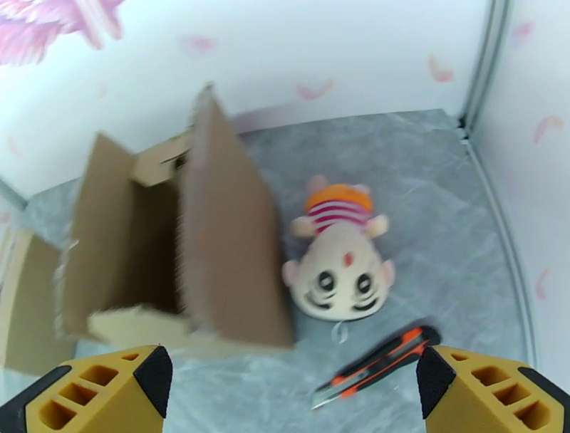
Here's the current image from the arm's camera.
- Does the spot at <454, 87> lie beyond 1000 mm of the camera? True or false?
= False
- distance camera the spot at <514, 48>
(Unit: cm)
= 30
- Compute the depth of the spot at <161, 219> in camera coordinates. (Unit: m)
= 0.35
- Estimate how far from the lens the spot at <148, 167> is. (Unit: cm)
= 31
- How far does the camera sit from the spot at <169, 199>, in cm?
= 37
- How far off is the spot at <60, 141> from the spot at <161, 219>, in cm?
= 40
